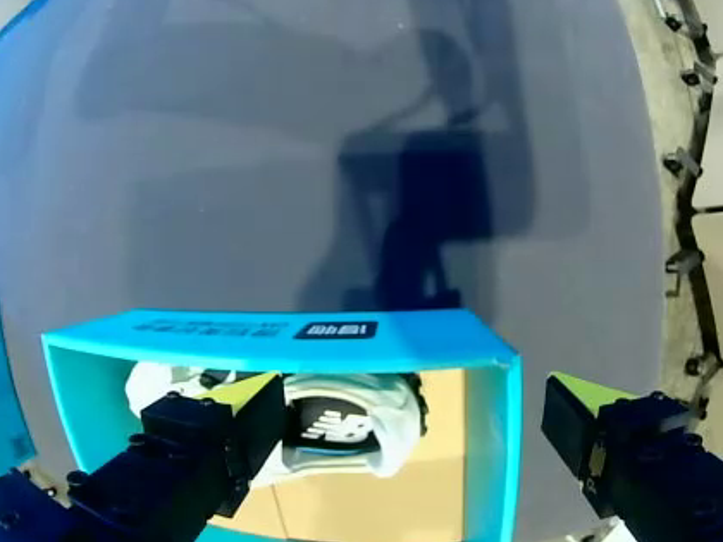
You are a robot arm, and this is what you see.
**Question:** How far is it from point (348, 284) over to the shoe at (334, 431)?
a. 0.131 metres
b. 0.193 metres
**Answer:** a. 0.131 metres

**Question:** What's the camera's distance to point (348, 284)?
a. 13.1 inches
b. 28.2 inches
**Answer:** a. 13.1 inches

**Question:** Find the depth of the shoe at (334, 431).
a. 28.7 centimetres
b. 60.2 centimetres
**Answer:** a. 28.7 centimetres

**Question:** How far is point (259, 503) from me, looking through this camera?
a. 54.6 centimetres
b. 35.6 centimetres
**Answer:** b. 35.6 centimetres

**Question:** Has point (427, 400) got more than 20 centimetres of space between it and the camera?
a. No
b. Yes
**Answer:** b. Yes

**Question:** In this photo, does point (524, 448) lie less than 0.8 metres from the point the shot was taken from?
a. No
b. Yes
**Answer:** b. Yes

